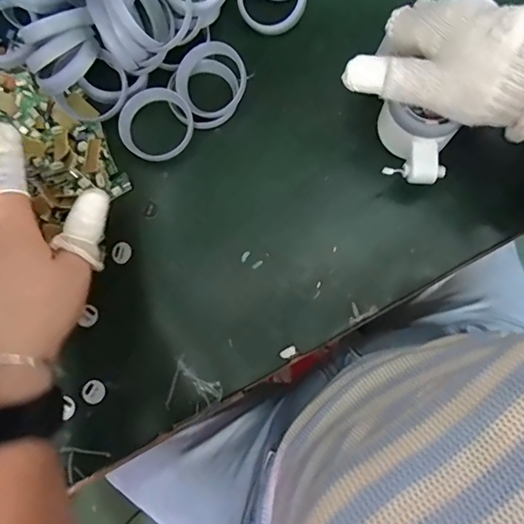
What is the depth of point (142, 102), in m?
0.363
